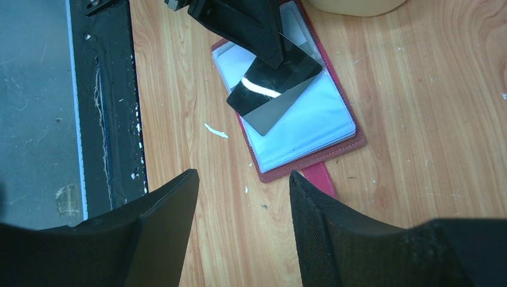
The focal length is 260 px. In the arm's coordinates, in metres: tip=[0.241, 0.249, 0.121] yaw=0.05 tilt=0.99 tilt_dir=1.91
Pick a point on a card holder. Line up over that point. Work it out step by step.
Card holder: at (308, 140)
Going straight down, the gripper lands at: (288, 169)
Gap right in the picture ≈ 0.022 m
Gap up in the picture ≈ 0.027 m
Picture right, in the arm's axes = (cos(yaw), sin(yaw)) = (cos(0.05), sin(0.05)) = (0.999, 0.050)
Picture up, in the arm's axes = (-sin(yaw), cos(yaw)) = (-0.050, 0.999)
Move = gap right · picture right + gap up · picture up = 0.022 · (0.999, 0.050) + 0.027 · (-0.050, 0.999) = (0.021, 0.028) m
Goal = tip + move = (0.241, 0.249) + (0.021, 0.028) = (0.262, 0.277) m
Length of the move = √(0.021² + 0.028²) = 0.035 m
Lined up before the move (within 0.02 m)? 0.035 ≥ 0.02, so no
